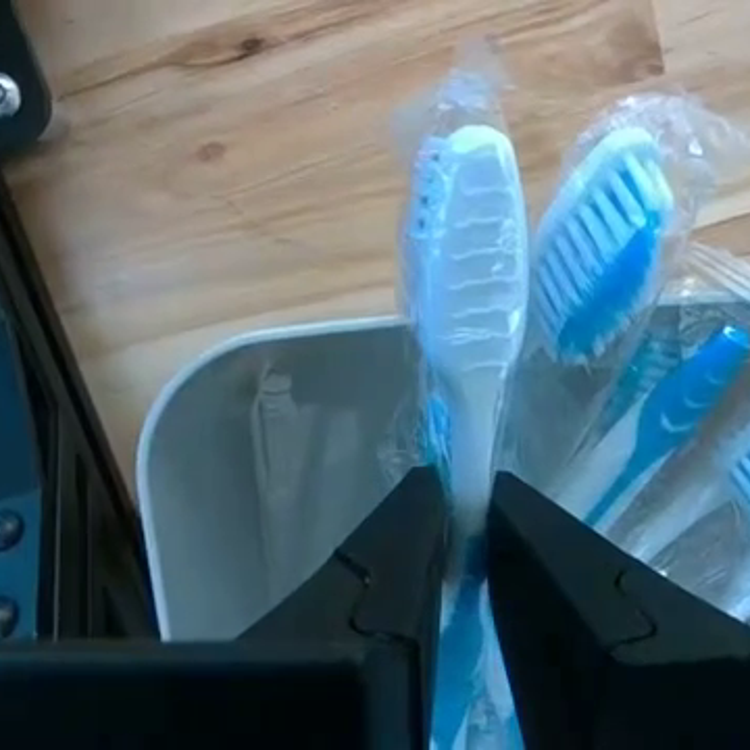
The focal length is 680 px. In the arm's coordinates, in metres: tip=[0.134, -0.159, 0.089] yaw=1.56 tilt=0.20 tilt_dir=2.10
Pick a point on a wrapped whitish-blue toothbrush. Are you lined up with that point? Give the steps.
Wrapped whitish-blue toothbrush: at (469, 230)
Spot straight below the gripper: (380, 368)
Gap right in the picture ≈ -0.002 m
Gap up in the picture ≈ 0.042 m
Picture right, in the arm's axes = (cos(yaw), sin(yaw)) = (cos(1.56), sin(1.56)) = (0.011, 1.000)
Picture up, in the arm's axes = (-sin(yaw), cos(yaw)) = (-1.000, 0.011)
Move = gap right × picture right + gap up × picture up = -0.002 × (0.011, 1.000) + 0.042 × (-1.000, 0.011) = (-0.042, -0.002) m
New position = tip + move = (0.134, -0.159) + (-0.042, -0.002) = (0.092, -0.161) m
Length of the move = √((-0.042)² + (-0.002)²) = 0.042 m
Lined up (within 0.02 m)? 0.042 ≥ 0.02, so no
